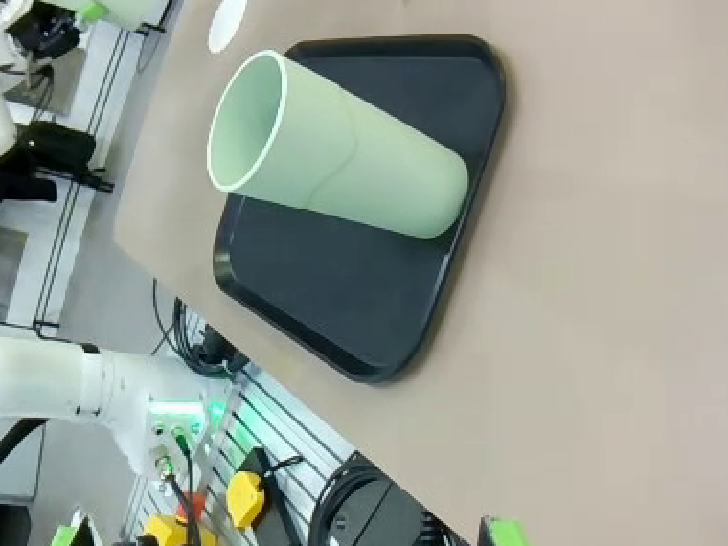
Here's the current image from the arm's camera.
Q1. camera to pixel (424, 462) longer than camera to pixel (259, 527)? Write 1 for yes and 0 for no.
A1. 0

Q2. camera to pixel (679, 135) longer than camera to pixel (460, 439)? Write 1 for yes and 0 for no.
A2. 0

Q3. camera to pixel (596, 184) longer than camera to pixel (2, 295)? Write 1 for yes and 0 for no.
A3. 0

